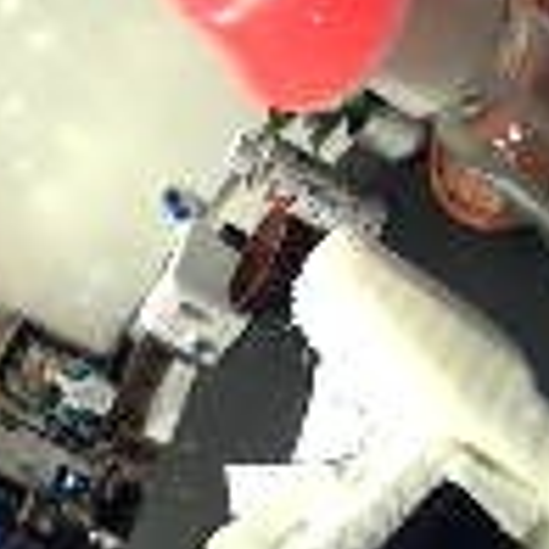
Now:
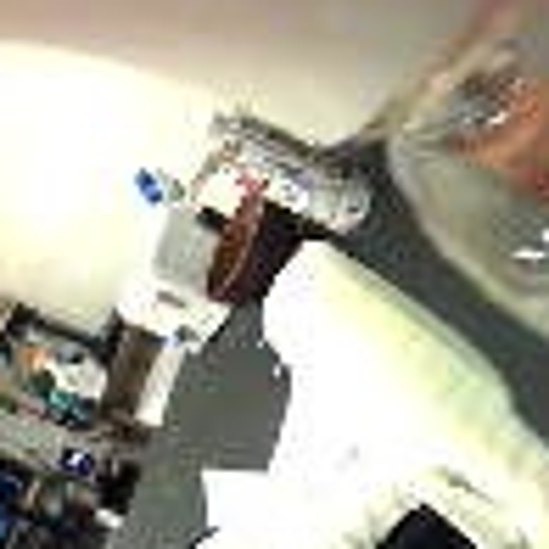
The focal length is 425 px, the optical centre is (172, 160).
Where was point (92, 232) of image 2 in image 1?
[107, 248]
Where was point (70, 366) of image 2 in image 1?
[76, 382]
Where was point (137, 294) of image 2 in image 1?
[155, 305]
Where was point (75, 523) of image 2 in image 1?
[69, 541]
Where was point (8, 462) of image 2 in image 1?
[3, 478]
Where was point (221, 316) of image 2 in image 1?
[239, 327]
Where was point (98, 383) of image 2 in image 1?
[105, 399]
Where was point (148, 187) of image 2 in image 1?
[173, 204]
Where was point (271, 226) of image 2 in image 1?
[294, 242]
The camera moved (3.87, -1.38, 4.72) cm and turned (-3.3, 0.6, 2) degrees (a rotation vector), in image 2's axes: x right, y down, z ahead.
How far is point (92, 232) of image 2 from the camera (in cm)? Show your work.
Same point in image 1: (107, 248)
Lens distortion: small
Corrected for the turn = (107, 248) rotated by (3.3, -0.6, -2) degrees = (106, 225)
Parallax in x = 106 − 92 = 14 px
Pixels from centre = 106 − 172 = -66 px
Depth = (focal length × move right − pixels from centre × move ahead) / parallax = (425 × 3.87 − (-66) × 4.72) / 14 = (1644.75 − (-311.52)) / 14 = 1956.27 / 14 = 139.7 cm
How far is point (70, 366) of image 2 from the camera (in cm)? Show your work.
Same point in image 1: (76, 382)
Lens distortion: too large to triangulate
Depth by eye ≈ 147.4 cm
